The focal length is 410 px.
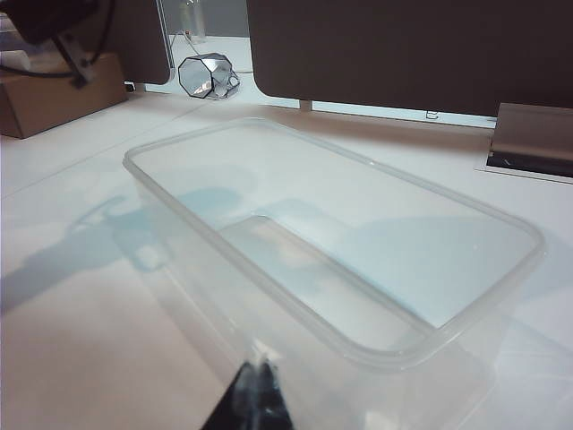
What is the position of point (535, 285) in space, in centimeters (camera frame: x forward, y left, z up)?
(32.6, -19.4, -5.6)

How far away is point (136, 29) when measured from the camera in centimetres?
78.7

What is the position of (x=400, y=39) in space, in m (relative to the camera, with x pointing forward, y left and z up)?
(0.591, -0.156, 0.252)

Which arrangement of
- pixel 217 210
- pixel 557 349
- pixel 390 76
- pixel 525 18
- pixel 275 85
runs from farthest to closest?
pixel 275 85 > pixel 390 76 > pixel 525 18 > pixel 217 210 > pixel 557 349

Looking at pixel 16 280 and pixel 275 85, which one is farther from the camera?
pixel 275 85

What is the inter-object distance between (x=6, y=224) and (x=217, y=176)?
0.800ft

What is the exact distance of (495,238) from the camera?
23.1cm

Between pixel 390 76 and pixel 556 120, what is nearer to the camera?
pixel 556 120

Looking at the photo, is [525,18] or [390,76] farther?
[390,76]

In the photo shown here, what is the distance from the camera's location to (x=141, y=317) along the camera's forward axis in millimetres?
319

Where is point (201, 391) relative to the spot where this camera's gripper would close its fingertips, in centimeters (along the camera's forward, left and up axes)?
(15.0, 4.8, -6.8)

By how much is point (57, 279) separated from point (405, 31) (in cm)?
53.4

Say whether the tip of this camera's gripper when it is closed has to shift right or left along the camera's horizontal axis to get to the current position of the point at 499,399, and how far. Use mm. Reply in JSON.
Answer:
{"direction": "right", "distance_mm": 133}

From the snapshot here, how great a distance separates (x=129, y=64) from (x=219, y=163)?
56.9 centimetres

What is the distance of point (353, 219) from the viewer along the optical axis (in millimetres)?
363

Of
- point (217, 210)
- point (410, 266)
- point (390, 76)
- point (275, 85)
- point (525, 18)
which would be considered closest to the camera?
point (410, 266)

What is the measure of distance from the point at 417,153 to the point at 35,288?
1.531 feet

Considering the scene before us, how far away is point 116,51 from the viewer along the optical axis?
82.4cm

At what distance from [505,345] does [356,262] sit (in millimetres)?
129

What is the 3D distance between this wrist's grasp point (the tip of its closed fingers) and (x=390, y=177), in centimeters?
21.1

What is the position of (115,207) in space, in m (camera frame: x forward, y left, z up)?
(0.467, 0.201, 0.008)

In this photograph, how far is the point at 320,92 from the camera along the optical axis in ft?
2.290

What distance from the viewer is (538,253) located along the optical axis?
191 millimetres

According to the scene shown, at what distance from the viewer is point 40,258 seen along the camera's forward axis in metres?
0.390

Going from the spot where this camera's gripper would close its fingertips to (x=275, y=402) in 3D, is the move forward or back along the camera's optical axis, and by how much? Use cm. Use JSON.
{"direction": "back", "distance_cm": 2.2}

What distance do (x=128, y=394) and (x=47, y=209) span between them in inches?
11.73

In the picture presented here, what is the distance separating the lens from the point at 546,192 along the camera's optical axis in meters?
0.451
